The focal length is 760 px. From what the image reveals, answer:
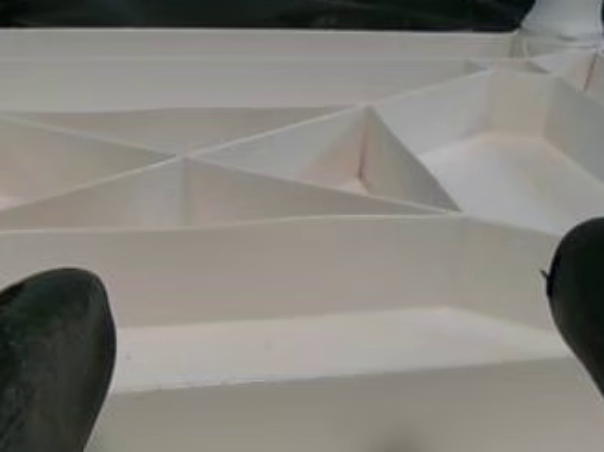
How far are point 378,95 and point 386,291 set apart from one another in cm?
16.5

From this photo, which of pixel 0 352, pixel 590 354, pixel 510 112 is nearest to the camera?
pixel 0 352

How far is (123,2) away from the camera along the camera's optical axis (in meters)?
0.55

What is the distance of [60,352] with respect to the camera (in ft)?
0.26

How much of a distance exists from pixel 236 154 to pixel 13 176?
0.276ft

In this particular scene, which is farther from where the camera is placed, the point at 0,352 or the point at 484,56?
the point at 484,56

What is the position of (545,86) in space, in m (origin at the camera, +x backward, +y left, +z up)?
(-0.378, -0.121, 0.070)

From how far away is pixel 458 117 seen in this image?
0.36 m

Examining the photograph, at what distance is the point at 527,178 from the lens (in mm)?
332

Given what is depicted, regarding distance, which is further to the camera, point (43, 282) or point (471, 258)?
point (471, 258)

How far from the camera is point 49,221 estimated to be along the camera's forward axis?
0.23 m

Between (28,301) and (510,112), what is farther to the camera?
(510,112)

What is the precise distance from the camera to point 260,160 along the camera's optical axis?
283 millimetres

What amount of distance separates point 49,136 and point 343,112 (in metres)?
0.11

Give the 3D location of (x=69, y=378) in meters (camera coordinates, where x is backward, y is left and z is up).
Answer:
(-0.083, 0.026, -0.017)

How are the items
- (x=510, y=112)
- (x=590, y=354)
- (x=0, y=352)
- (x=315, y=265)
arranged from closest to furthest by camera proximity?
(x=0, y=352) < (x=590, y=354) < (x=315, y=265) < (x=510, y=112)

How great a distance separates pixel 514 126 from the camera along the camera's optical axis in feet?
1.23

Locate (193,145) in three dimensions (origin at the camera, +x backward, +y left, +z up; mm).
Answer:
(-304, 44, 33)

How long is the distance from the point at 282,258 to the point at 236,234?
16mm

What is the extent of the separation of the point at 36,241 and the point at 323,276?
83 mm

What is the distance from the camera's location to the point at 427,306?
23.4cm

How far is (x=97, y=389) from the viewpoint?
9.6 cm
